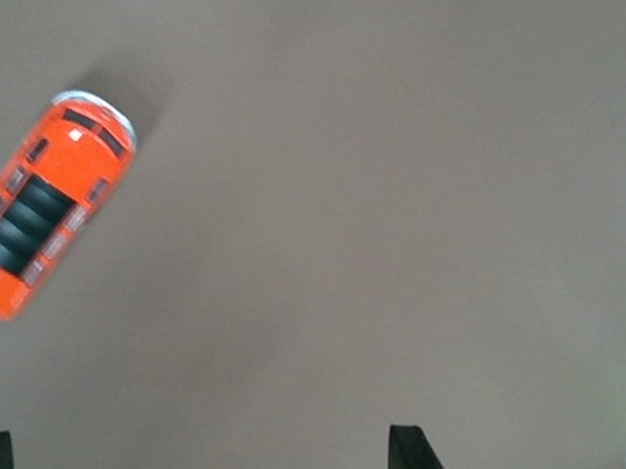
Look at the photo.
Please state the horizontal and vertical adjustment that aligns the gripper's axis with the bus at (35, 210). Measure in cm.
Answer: 9.3 cm left and 4.4 cm up to line up with the bus at (35, 210).
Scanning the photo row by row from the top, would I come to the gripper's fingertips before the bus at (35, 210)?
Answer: No.
